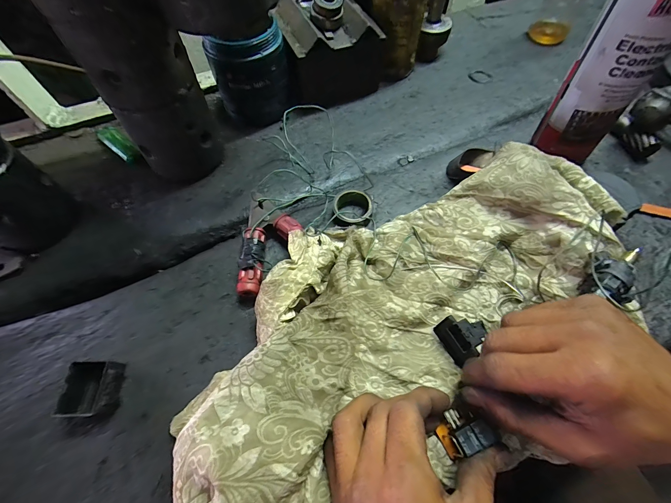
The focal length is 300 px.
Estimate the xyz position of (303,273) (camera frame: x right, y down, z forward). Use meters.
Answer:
(-0.028, 0.019, 0.259)

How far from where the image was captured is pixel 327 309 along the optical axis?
249mm

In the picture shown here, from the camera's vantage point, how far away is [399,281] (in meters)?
0.275

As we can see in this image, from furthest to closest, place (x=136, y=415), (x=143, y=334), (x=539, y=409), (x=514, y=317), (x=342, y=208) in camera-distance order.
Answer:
(x=342, y=208) → (x=143, y=334) → (x=136, y=415) → (x=514, y=317) → (x=539, y=409)

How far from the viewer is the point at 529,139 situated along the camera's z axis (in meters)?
0.379

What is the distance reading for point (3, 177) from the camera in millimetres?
259

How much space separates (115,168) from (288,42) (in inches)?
10.40

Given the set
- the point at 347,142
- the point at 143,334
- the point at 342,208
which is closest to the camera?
the point at 143,334

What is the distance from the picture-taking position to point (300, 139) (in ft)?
1.280

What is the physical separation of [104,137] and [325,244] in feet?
1.106

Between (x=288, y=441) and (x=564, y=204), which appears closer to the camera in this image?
(x=288, y=441)

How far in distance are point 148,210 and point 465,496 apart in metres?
0.384

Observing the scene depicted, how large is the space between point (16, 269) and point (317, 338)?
31.5cm

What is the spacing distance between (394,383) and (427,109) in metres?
0.360

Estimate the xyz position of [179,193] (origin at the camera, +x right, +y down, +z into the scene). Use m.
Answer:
(-0.184, -0.068, 0.349)

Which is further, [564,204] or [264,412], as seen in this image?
[564,204]

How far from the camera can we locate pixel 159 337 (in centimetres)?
27.6

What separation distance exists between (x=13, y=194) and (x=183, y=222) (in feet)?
0.453

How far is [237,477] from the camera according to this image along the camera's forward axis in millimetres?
170

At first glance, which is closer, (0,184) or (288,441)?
(288,441)

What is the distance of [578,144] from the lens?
0.330 m

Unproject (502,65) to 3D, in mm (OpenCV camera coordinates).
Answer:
(264, -294, 469)

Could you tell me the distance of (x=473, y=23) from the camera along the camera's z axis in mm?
540
